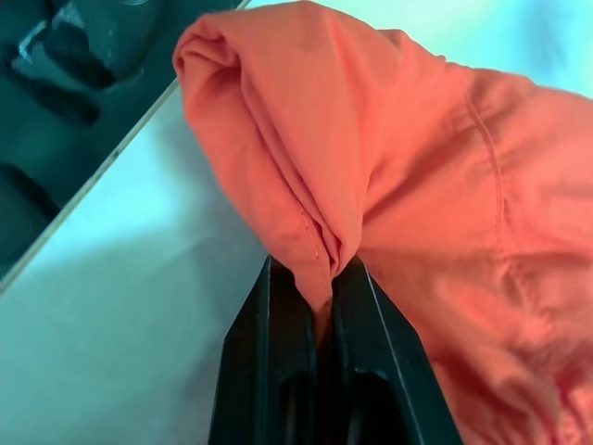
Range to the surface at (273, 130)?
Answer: Maybe 66 mm.
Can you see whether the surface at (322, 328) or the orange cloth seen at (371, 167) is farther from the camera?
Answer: Farther: the orange cloth seen at (371, 167)
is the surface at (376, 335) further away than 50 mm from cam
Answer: Yes
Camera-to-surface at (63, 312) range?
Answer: 82 mm from the camera.
